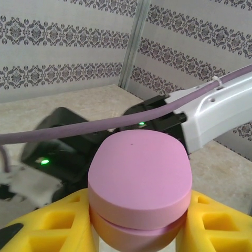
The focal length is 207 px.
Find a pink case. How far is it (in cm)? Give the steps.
Location: (139, 173)
Edge pixels: (88, 190), (191, 190)
Size in the image = 191 - 88 = 103 px
True size ≈ 3.4 cm
Distance = focal length · true size / size in the image = 207 · 3.4 / 103 = 6.8 cm
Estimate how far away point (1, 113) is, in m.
0.567
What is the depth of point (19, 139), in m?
0.163
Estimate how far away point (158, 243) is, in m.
0.071
